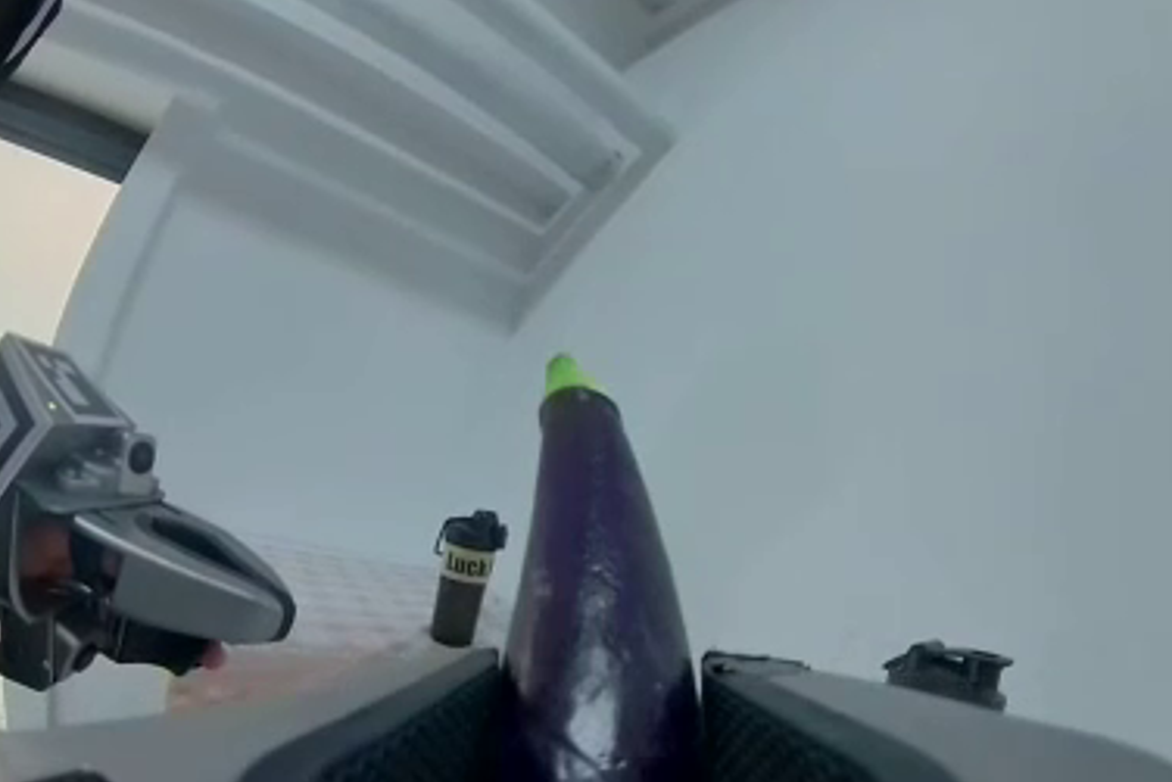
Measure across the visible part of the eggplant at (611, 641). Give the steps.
Real span ≈ 4.2 cm
Endpoints: (509, 641), (687, 641)
Apparent span = 687 − 509 = 178 px
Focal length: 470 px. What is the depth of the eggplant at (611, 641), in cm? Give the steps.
Depth = focal length × real span / apparent span = 470 × 4.2 / 178 = 11.1 cm
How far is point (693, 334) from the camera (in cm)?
81.9
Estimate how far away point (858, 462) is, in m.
0.550
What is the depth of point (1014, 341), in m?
0.437
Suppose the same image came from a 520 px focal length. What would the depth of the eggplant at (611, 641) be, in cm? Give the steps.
Depth = focal length × real span / apparent span = 520 × 4.2 / 178 = 12.3 cm
